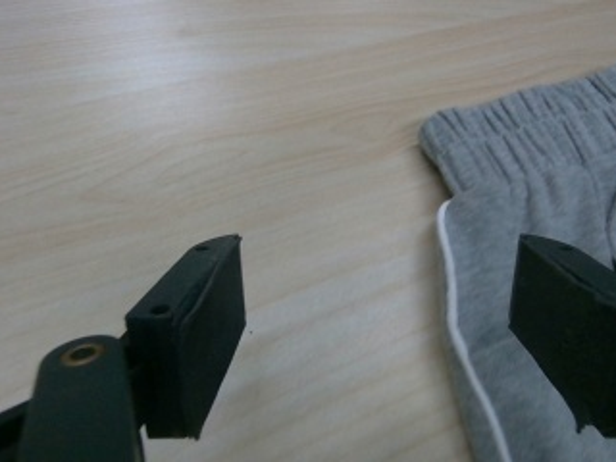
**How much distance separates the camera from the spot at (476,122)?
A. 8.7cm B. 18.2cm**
B

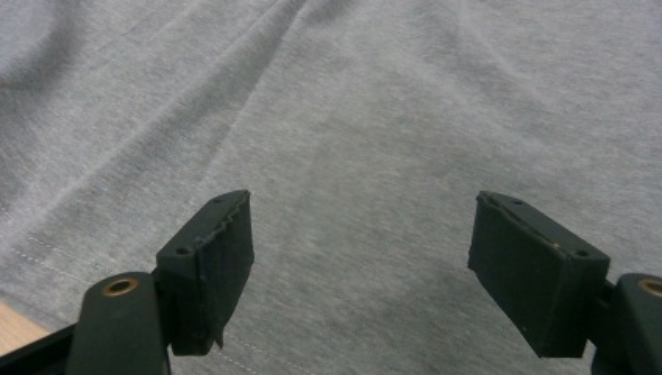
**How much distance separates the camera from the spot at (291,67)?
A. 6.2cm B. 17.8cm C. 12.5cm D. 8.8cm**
B

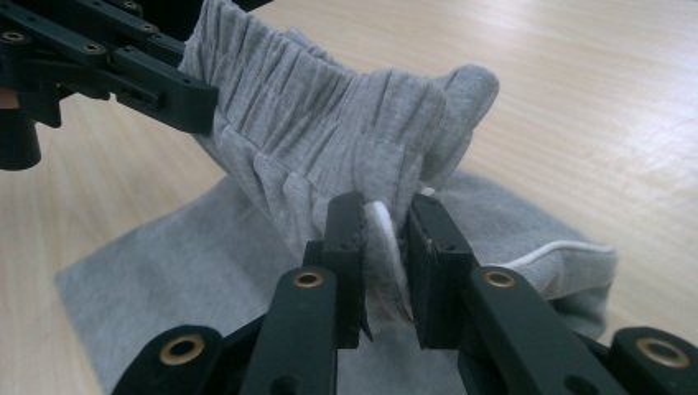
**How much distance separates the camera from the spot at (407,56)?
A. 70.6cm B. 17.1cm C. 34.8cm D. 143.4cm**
C

